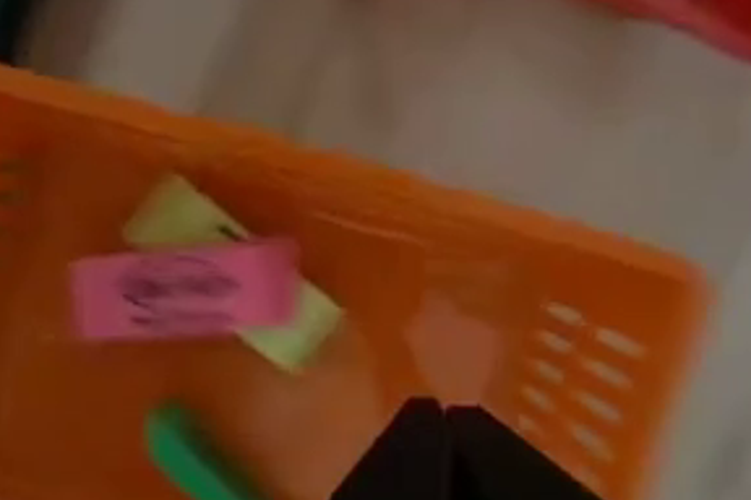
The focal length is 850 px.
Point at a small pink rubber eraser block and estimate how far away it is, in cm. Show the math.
Position in the image: (173, 292)
Endpoints: (73, 303), (301, 281)
Apparent size = √((301 − 73)² + (303 − 281)²) = 229 px
Physical size ≈ 4.9 cm
Depth = focal length × physical size ÷ apparent size = 850 × 4.9 ÷ 229 = 18.2 cm
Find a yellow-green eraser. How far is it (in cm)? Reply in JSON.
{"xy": [178, 217], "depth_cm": 19.1}
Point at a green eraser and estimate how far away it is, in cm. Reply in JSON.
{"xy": [183, 454], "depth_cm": 19.2}
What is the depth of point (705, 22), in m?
0.144
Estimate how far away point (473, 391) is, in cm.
20.8
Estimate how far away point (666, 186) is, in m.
0.205
